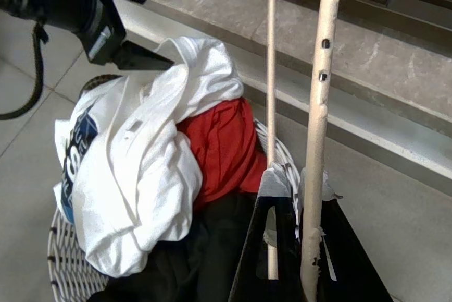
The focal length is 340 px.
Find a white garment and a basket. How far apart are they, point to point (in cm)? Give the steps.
White garment: at (137, 184), depth ≈ 36.4 cm
Basket: at (77, 280), depth ≈ 48.5 cm
Difference across the image ≈ 19.1 cm
Depth difference = 48.5 - 36.4 = 12.1 cm
Straight-line distance = √(difference across the image² + depth difference²) = √(19.1² + 12.1²) = 22.6 cm
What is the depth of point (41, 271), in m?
0.857
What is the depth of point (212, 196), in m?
0.434
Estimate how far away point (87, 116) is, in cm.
38.3
